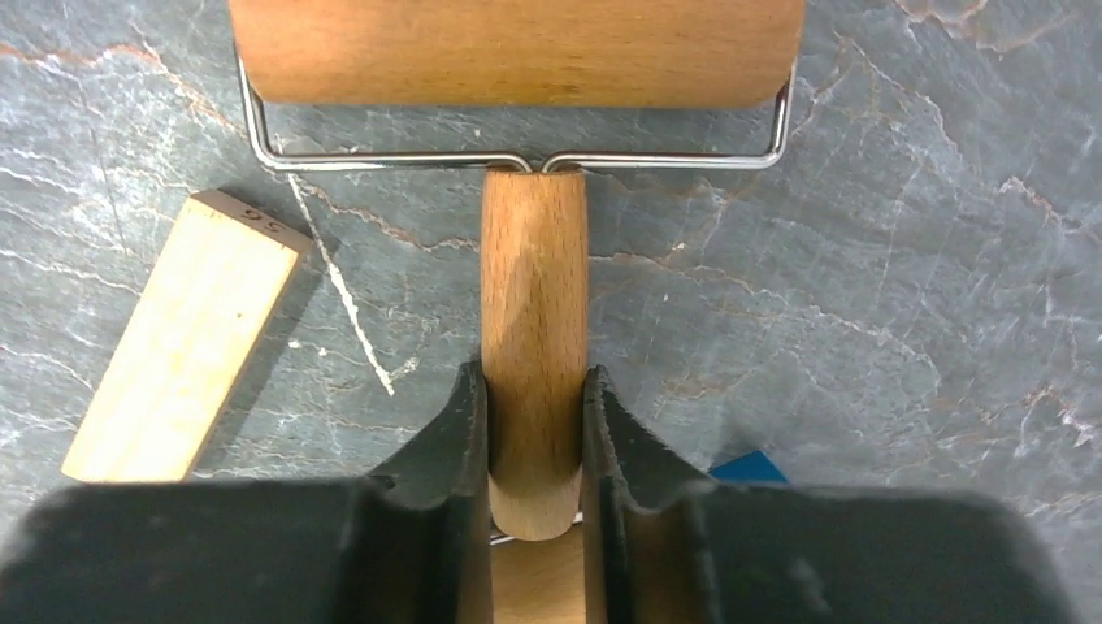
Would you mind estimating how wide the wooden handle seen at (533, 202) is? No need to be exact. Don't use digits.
two centimetres
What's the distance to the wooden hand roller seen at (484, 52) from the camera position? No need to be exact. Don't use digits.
ten centimetres
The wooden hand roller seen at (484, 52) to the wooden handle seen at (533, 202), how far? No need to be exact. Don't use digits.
three centimetres
